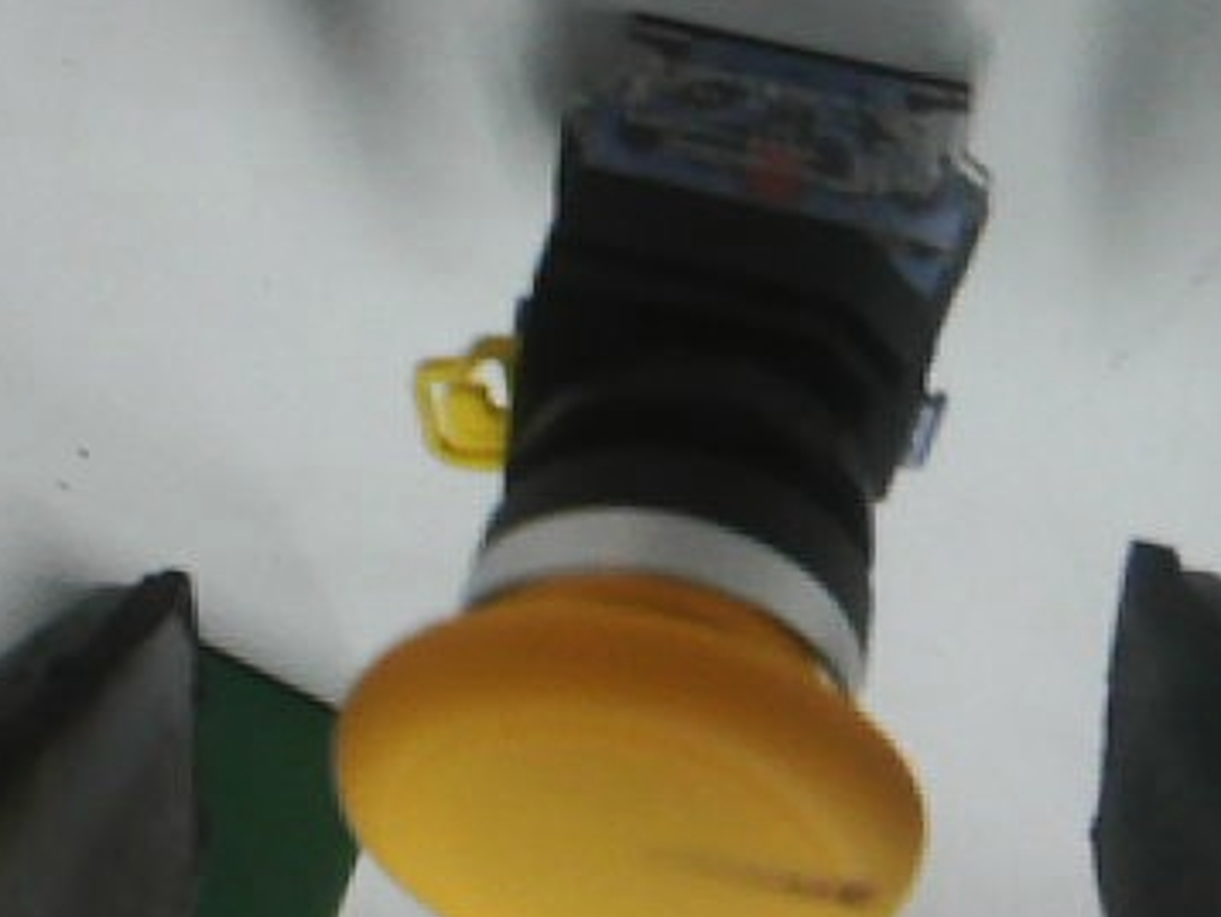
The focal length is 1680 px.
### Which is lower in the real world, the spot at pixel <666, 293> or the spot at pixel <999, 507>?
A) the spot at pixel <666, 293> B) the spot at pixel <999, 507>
B

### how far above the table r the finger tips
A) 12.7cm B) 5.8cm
B

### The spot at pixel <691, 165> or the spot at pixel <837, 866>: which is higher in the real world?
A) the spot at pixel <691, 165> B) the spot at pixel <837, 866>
B

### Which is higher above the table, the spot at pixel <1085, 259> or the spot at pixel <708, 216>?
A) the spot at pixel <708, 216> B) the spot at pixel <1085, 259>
A

